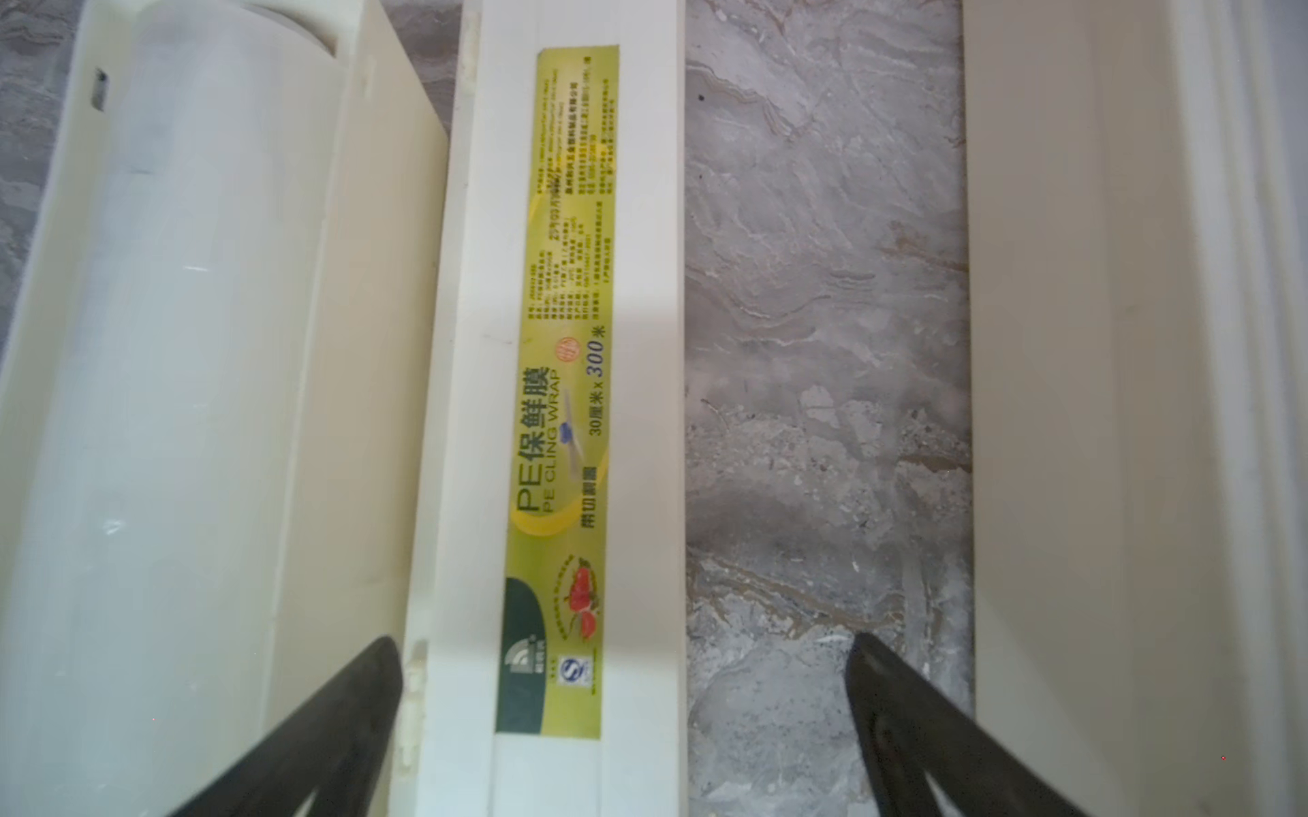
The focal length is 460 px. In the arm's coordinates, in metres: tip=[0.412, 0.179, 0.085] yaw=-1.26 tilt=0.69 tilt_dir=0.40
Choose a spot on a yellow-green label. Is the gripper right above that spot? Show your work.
Yellow-green label: pixel (552, 639)
Where the gripper would land: (639, 625)
Offset right in the image ~ -0.024 m
Offset up in the image ~ -0.004 m
Image right, in the arm's axes = (cos(yaw), sin(yaw)) = (cos(-1.26), sin(-1.26)) = (0.306, -0.952)
Image up, in the arm's axes = (-sin(yaw), cos(yaw)) = (0.952, 0.306)
Move = offset right * image right + offset up * image up = -0.024 * (0.306, -0.952) + (-0.004) * (0.952, 0.306) = (-0.011, 0.022) m
Goal = tip + move = (0.412, 0.179) + (-0.011, 0.022) = (0.401, 0.201) m
Distance to move = sqrt((-0.011)**2 + 0.022**2) = 0.025 m
Lined up (within 0.02 m)? 0.025 >= 0.02, so no
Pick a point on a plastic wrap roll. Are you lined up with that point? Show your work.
Plastic wrap roll: pixel (138, 625)
Where the gripper would land: (639, 625)
Offset right in the image ~ -0.115 m
Offset up in the image ~ 0.004 m
Image right, in the arm's axes = (cos(yaw), sin(yaw)) = (cos(-1.26), sin(-1.26)) = (0.306, -0.952)
Image up, in the arm's axes = (-sin(yaw), cos(yaw)) = (0.952, 0.306)
Move = offset right * image right + offset up * image up = -0.115 * (0.306, -0.952) + 0.004 * (0.952, 0.306) = (-0.031, 0.111) m
Goal = tip + move = (0.412, 0.179) + (-0.031, 0.111) = (0.381, 0.290) m
Distance to move = sqrt((-0.031)**2 + 0.111**2) = 0.115 m
Lined up (within 0.02 m)? 0.115 >= 0.02, so no
